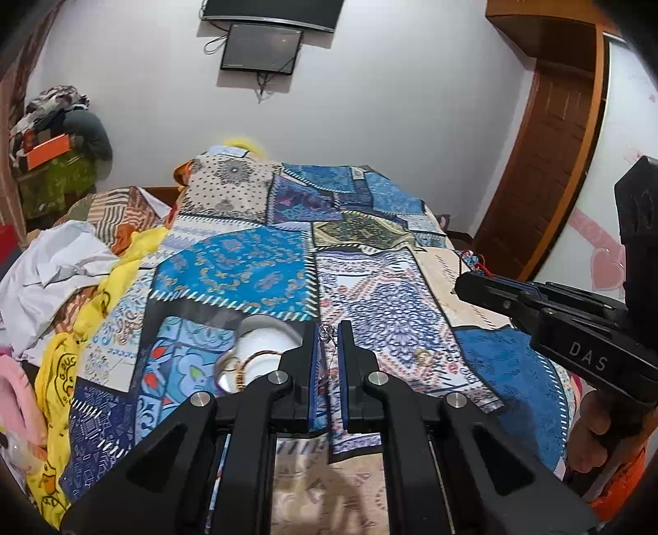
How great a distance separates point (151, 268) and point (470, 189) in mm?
2284

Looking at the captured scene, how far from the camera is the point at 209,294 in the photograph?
0.923 ft

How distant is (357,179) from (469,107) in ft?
4.614

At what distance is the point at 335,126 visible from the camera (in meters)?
1.370

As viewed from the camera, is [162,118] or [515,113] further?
[515,113]

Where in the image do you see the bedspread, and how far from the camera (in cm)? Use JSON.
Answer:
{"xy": [247, 264], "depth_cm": 35.4}

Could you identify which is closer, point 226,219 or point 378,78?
point 226,219

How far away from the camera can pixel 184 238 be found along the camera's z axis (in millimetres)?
488

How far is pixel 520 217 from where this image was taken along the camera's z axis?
5.169 feet

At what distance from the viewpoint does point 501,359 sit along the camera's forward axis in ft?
0.807

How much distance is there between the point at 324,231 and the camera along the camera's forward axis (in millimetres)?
527

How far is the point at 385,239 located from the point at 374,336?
316 millimetres

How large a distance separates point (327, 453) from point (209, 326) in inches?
7.18

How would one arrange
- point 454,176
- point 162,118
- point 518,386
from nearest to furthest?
point 518,386
point 162,118
point 454,176

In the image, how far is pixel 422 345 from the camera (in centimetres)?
25.8

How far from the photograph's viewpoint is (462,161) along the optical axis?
67.32 inches

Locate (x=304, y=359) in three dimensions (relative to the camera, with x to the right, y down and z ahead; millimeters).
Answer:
(-10, 36, 93)

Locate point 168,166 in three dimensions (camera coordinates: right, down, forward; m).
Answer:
(-0.981, -0.602, 1.224)
